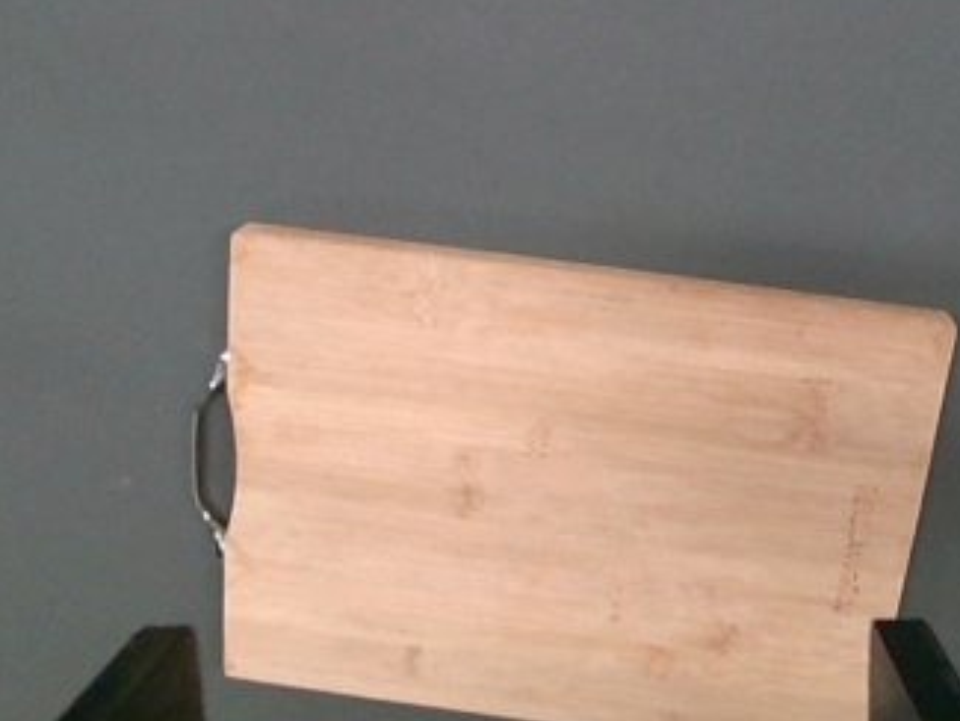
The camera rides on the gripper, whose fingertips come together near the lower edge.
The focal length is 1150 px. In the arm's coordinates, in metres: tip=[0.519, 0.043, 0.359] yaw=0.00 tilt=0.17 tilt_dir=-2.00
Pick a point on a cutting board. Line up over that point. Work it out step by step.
Cutting board: at (577, 489)
Going straight down, the gripper lands at: (645, 204)
Error right in the picture ≈ -0.034 m
Error up in the picture ≈ -0.136 m
Picture right, in the arm's axes = (cos(yaw), sin(yaw)) = (cos(0.00), sin(0.00)) = (1.000, 0.000)
Picture up, in the arm's axes = (-sin(yaw), cos(yaw)) = (0.000, 1.000)
Move = error right · picture right + error up · picture up = -0.034 · (1.000, 0.000) + (-0.136) · (0.000, 1.000) = (-0.034, -0.136) m
Target = tip + move = (0.519, 0.043) + (-0.034, -0.136) = (0.485, -0.093) m
Length of the move = √((-0.034)² + (-0.136)²) = 0.140 m
Lined up to begin with (within 0.02 m)? 0.140 ≥ 0.02, so no
